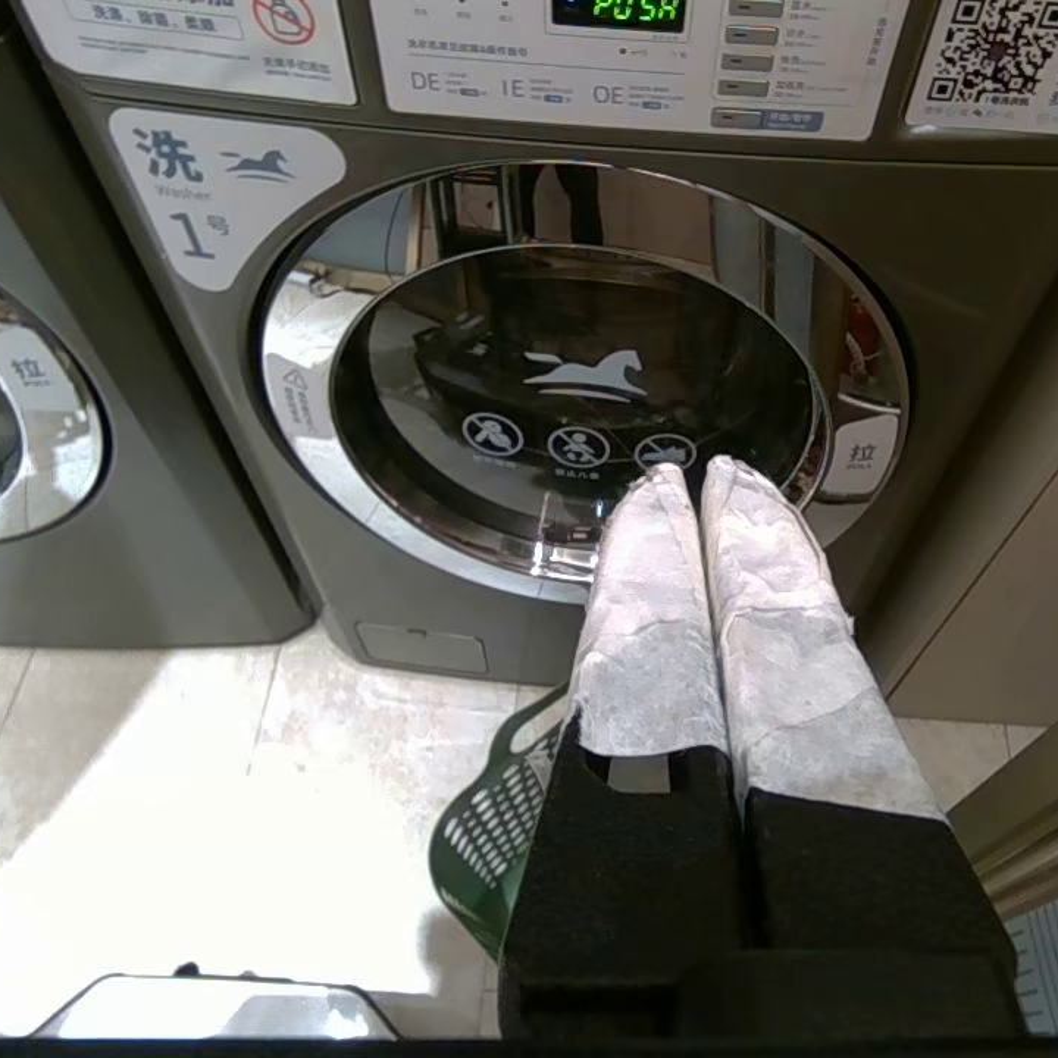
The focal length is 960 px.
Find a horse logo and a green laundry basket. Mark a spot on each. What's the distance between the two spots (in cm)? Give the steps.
Horse logo: pixel (604, 379), depth ≈ 74.6 cm
Green laundry basket: pixel (487, 825), depth ≈ 95.4 cm
Offset in the image plane ≈ 43.0 cm
Depth offset = 95.4 − 74.6 = 20.8 cm
Distance = √(offset in the image plane² + depth offset²) = √(43.0² + 20.8²) = 47.8 cm
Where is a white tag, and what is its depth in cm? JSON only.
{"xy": [225, 46], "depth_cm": 52.4}
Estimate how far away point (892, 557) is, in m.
1.001
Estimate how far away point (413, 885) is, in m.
1.134
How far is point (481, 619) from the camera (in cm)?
111.5
